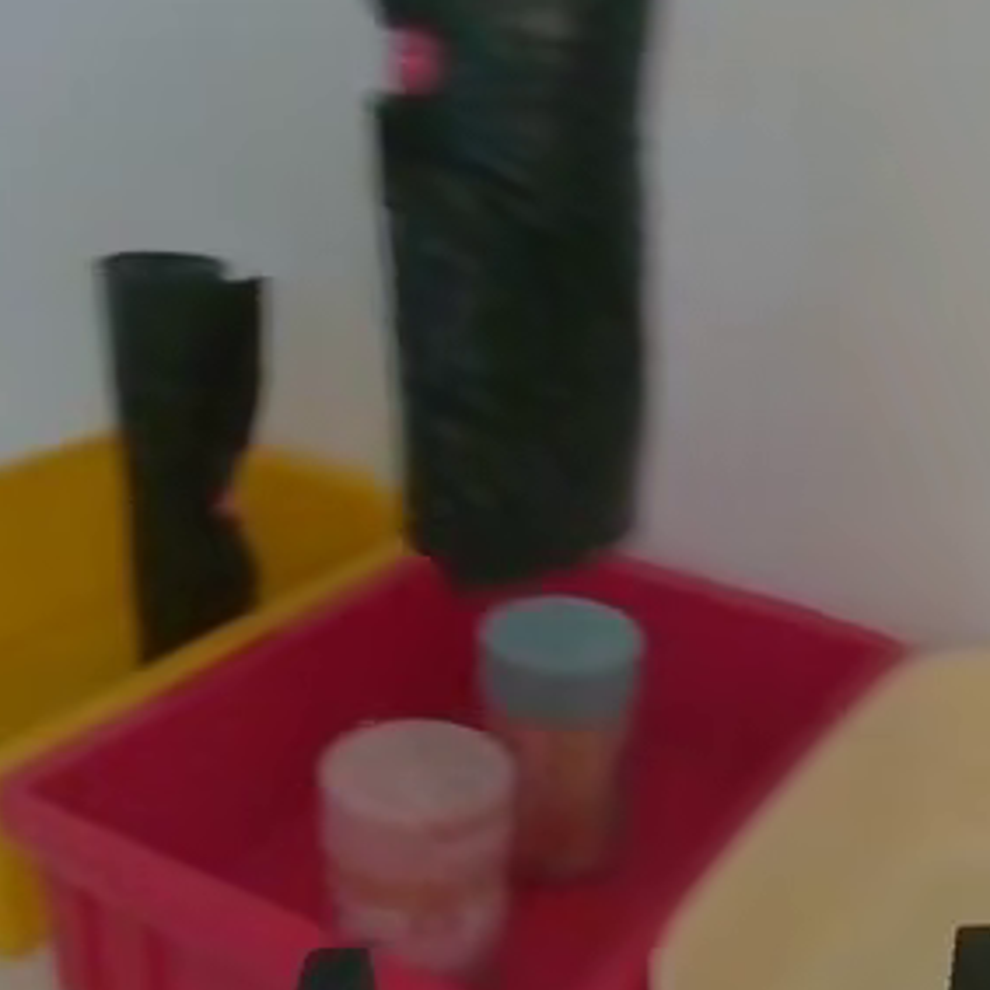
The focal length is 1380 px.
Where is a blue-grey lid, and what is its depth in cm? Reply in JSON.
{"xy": [564, 659], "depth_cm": 41.8}
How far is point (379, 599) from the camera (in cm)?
48.0
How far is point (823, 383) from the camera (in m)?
0.47
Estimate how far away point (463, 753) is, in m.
0.37
